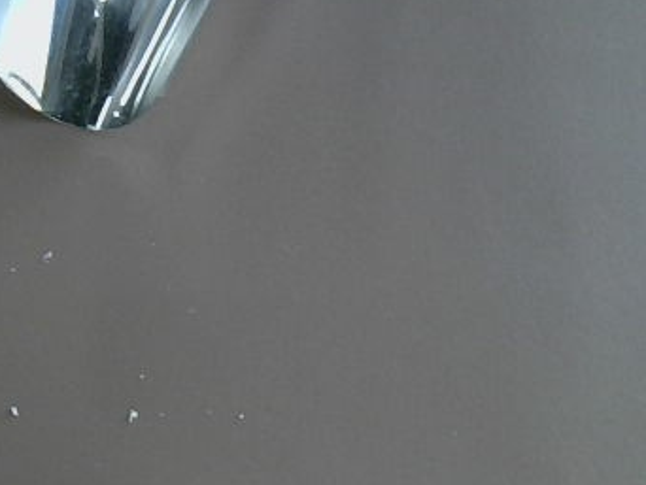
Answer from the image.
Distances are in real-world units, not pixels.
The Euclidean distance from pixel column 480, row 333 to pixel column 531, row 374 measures 2.2 centimetres.
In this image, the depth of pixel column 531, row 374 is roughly 30.0 centimetres.
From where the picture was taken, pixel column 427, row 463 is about 29.3 centimetres away.
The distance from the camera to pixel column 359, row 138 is 31.2 centimetres.
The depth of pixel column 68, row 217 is 30.2 centimetres.
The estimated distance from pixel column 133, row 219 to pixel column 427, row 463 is 13.1 centimetres.
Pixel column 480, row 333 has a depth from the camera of 30.2 centimetres.
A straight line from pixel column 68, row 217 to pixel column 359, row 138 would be 10.5 centimetres long.
